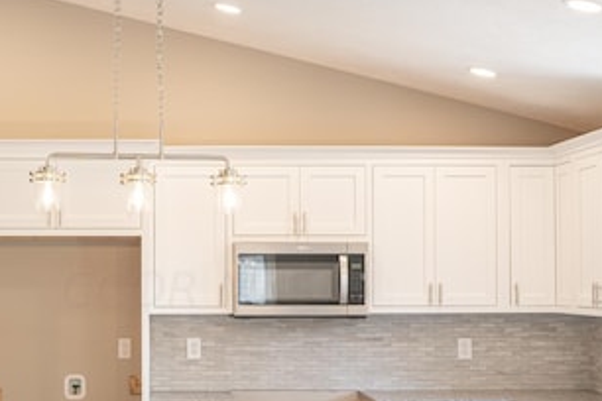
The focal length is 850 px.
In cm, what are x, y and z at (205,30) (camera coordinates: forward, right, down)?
(526, -59, -102)

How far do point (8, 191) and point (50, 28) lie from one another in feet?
3.86

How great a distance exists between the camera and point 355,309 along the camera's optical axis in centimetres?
494

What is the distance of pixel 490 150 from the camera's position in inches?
207

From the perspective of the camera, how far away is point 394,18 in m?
4.26

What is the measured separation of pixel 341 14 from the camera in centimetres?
436

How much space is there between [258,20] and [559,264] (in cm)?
224

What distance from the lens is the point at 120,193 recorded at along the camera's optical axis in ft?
16.0

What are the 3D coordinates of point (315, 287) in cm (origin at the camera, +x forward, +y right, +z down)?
(492, 8, 50)

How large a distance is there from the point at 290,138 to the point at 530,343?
1.98 meters

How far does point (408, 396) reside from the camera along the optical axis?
196 inches

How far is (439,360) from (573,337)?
2.78 feet

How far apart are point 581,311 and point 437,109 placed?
154 centimetres

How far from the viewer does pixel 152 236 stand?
16.1 feet

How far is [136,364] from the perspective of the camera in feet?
17.7

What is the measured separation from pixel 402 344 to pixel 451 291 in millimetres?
514

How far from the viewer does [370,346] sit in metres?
5.38

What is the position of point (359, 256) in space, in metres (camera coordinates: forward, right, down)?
(4.97, 0.33, 0.33)
